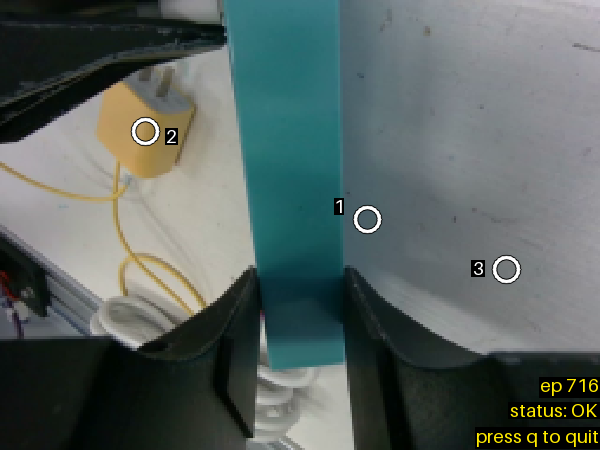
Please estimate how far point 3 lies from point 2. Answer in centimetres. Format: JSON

{"answer_cm": 17.0}

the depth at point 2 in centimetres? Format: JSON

{"answer_cm": 17.6}

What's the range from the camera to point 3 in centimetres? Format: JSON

{"answer_cm": 14.0}

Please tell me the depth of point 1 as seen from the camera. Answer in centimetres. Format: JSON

{"answer_cm": 16.3}

